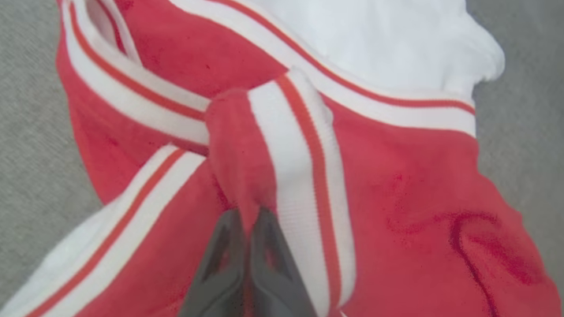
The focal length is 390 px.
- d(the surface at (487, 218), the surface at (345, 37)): 9.8 centimeters
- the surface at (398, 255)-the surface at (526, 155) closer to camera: the surface at (398, 255)
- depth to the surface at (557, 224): 18.0 centimeters
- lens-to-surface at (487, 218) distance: 14.7 centimeters
